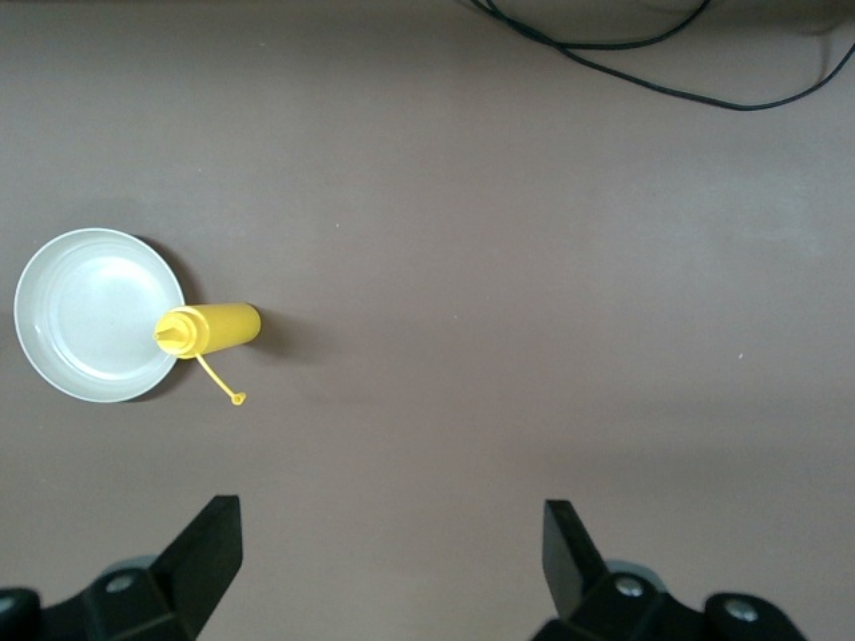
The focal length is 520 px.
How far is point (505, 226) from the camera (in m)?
0.582
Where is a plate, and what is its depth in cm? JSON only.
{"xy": [94, 293], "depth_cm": 59.5}
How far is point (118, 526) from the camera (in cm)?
62.5
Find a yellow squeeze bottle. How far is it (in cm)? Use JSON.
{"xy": [191, 330], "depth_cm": 45.0}
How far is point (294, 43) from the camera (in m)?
0.574
